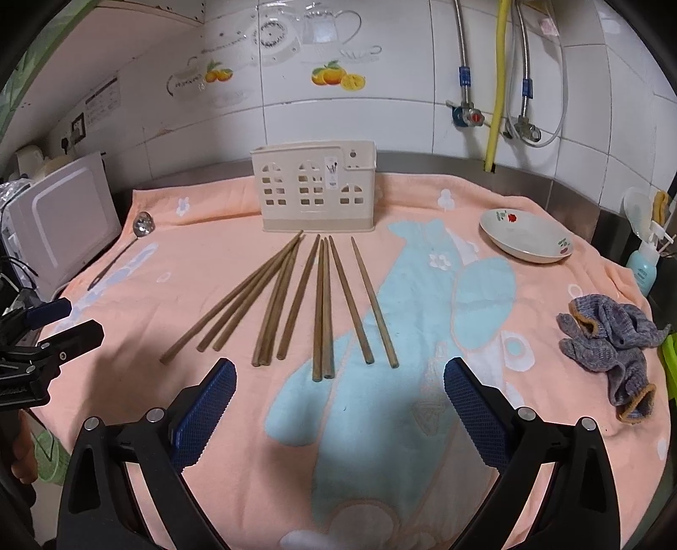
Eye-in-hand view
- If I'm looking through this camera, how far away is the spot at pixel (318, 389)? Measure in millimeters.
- 197 mm
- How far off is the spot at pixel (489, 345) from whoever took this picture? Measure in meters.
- 0.218 m
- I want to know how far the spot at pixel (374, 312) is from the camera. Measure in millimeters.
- 263 mm
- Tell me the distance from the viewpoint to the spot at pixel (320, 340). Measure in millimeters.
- 234 mm
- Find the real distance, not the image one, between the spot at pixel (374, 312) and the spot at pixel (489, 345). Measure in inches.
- 4.8 in
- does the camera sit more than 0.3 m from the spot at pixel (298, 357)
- no
